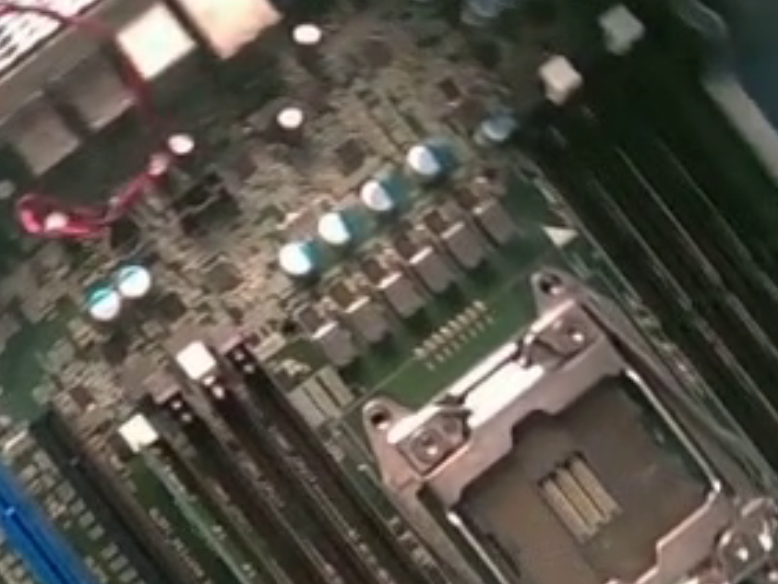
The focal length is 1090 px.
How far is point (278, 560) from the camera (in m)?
0.280
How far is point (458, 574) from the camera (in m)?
0.273
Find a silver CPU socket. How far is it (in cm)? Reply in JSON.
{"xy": [596, 505], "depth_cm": 28.1}
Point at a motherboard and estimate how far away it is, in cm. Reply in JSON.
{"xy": [460, 449], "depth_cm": 27.5}
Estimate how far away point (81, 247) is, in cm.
28.3
